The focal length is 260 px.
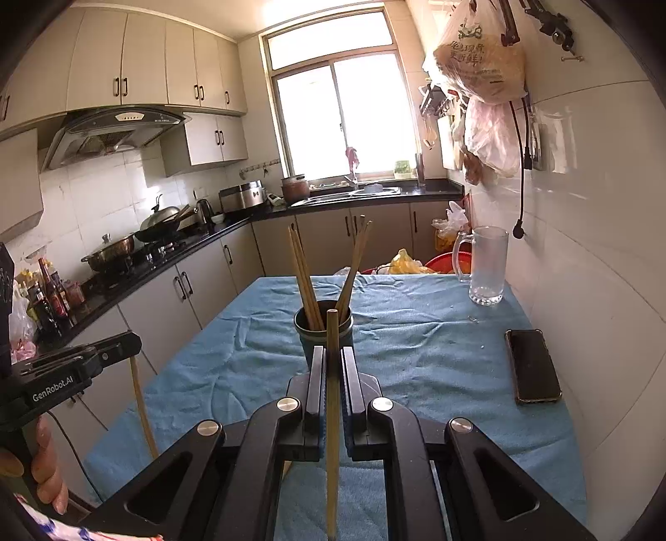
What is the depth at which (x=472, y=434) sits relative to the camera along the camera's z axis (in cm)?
5.5

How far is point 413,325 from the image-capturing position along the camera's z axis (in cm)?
45.4

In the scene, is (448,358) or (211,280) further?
(211,280)

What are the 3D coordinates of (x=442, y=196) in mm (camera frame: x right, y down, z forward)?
(662, -531, 1314)

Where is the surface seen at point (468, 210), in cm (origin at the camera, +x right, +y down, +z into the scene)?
(75.5, -41.5, 118.9)

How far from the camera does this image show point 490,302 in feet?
1.51

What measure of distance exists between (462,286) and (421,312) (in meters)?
0.15

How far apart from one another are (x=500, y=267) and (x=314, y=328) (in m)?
0.38

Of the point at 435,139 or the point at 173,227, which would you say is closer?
the point at 173,227

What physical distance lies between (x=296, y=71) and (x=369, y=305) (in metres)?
2.27

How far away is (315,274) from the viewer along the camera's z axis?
5.934 feet

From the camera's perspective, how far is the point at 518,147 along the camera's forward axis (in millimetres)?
463

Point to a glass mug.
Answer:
(484,266)

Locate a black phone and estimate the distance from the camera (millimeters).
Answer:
(533,365), 284 millimeters

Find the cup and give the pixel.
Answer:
(323, 333)

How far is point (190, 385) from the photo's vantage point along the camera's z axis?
1.259 feet

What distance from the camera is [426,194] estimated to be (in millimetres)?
1347

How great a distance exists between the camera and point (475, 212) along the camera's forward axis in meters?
1.08

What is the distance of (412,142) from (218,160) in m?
1.53

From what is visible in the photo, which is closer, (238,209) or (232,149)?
(238,209)
